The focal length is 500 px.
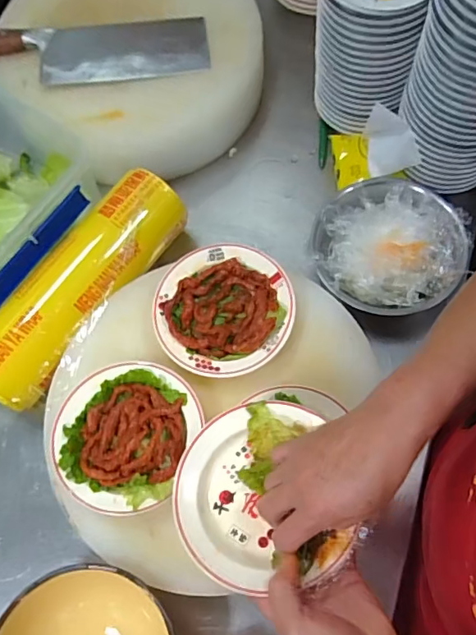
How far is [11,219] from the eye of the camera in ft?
2.246

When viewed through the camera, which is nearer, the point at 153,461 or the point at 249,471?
the point at 249,471

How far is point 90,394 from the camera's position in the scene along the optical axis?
542 millimetres

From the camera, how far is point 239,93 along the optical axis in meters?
0.779

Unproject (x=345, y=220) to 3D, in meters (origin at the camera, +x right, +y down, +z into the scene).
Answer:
(0.141, -0.123, 0.654)

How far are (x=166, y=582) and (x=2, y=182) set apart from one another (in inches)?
23.06

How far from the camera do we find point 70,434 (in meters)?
0.521

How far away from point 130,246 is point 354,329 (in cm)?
28.7

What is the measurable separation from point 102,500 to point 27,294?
0.253 metres

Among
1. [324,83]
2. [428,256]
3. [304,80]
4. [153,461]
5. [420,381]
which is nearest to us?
[420,381]

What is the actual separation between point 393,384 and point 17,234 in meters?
0.465

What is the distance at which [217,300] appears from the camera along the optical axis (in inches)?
22.89

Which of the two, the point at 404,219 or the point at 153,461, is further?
the point at 404,219

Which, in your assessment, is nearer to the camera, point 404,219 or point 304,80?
point 404,219

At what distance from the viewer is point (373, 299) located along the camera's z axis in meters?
0.617

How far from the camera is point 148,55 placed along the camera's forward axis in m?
0.749

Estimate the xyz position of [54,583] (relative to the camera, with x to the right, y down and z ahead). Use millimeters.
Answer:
(-180, 264, 493)

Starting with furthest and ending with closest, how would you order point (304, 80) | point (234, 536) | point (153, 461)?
point (304, 80) > point (153, 461) > point (234, 536)

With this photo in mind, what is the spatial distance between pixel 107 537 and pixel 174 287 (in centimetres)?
27.5

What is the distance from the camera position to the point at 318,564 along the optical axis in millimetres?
376

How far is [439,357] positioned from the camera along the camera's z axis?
1.135ft

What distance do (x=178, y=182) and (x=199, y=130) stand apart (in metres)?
0.081

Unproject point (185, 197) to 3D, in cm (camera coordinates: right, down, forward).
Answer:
(-7.2, -17.0, 75.7)
